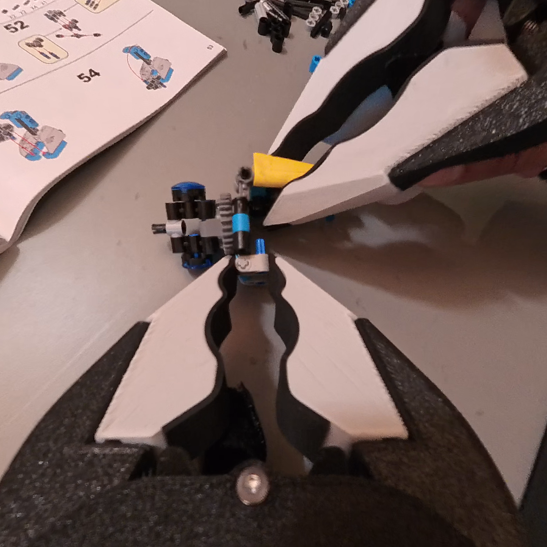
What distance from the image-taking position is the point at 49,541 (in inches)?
1.62

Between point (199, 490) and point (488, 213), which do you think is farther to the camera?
point (488, 213)

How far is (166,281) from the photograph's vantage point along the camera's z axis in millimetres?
154

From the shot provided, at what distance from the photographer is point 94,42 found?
0.193 meters

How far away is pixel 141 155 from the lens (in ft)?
0.576

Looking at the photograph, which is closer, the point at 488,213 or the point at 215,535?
the point at 215,535

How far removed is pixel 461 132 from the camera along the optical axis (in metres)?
0.095

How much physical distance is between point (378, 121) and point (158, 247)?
115 mm

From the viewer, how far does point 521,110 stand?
0.087 meters

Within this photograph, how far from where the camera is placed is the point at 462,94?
9.7 centimetres

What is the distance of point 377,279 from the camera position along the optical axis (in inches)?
7.14

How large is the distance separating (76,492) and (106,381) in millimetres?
25

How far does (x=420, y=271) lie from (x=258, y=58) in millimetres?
182

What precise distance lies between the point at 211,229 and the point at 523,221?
216 mm

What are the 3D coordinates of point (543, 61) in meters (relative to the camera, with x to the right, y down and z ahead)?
(0.069, -0.054, 0.086)

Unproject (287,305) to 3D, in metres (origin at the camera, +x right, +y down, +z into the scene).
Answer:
(0.004, 0.011, 0.102)

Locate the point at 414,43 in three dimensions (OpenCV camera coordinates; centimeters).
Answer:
(4.9, -8.1, 11.6)

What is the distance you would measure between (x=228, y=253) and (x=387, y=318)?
0.320ft

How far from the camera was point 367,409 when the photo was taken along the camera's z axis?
6.8cm

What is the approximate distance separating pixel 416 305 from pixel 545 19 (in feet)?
0.412
